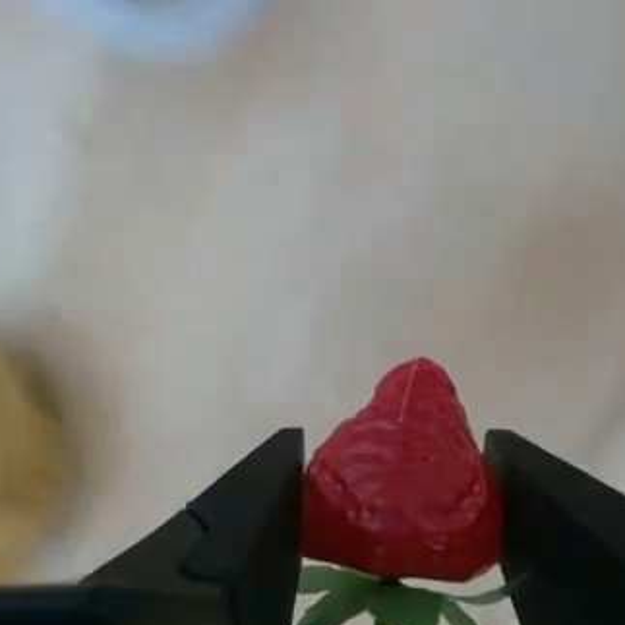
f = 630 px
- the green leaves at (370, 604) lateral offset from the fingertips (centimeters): 0.6 to the left
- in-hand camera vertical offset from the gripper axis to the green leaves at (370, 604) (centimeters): 1.3 down
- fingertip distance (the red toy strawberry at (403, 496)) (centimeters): 2.3
